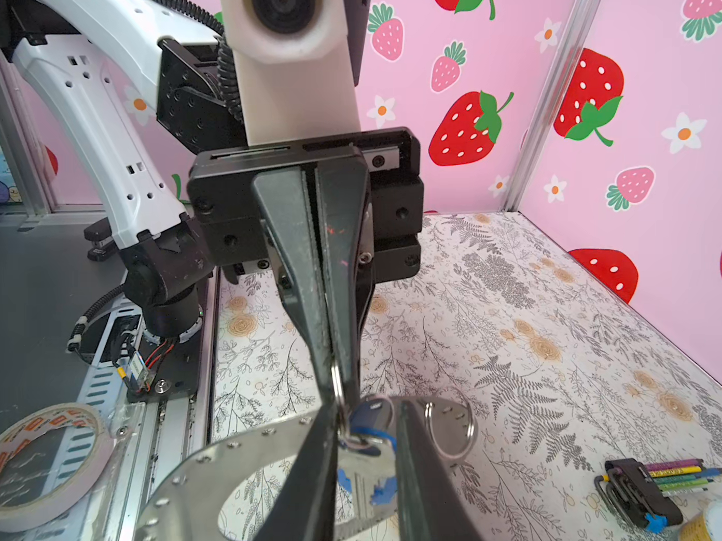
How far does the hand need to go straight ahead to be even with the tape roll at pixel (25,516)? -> About 9 centimeters.
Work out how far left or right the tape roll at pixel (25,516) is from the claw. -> Left: 27 centimeters.
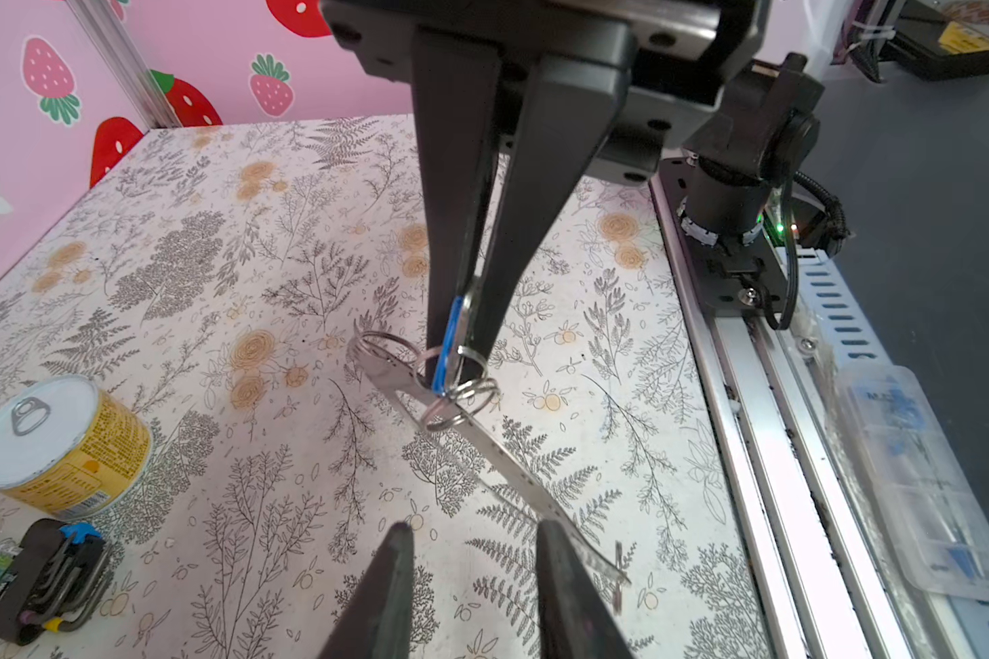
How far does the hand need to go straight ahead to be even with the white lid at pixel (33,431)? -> About 17 centimeters.
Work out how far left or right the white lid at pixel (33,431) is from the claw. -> Left: 29 centimeters.
